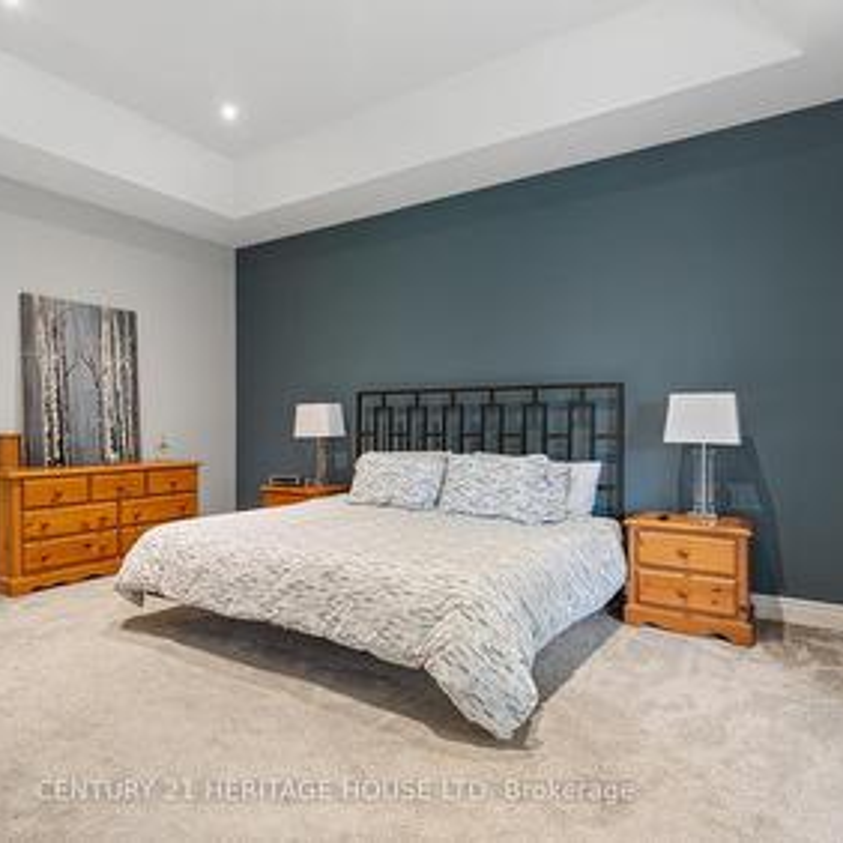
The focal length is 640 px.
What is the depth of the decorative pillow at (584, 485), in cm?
379.1
